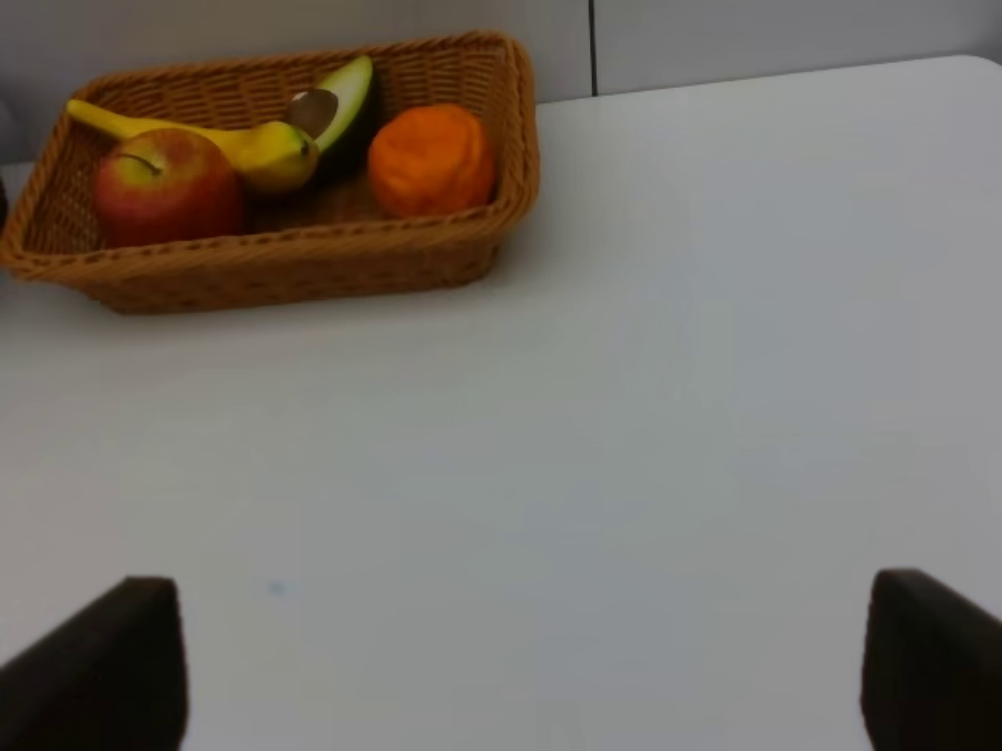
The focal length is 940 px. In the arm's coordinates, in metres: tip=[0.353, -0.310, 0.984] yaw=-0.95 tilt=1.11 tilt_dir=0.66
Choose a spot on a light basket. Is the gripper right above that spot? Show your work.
Light basket: at (284, 271)
Spot straight below the gripper: below the image
Gap right in the image ~ -0.139 m
Gap up in the image ~ 0.323 m
Image right, in the arm's axes = (cos(yaw), sin(yaw)) = (cos(-0.95), sin(-0.95)) = (0.582, -0.813)
Image up, in the arm's axes = (-sin(yaw), cos(yaw)) = (0.813, 0.582)
Move = gap right * image right + gap up * image up = -0.139 * (0.582, -0.813) + 0.323 * (0.813, 0.582) = (0.182, 0.301) m
New position = tip + move = (0.353, -0.310) + (0.182, 0.301) = (0.535, -0.009) m
Distance to move = sqrt(0.182**2 + 0.301**2) = 0.352 m
Lined up (within 0.02 m)? 0.352 >= 0.02, so no
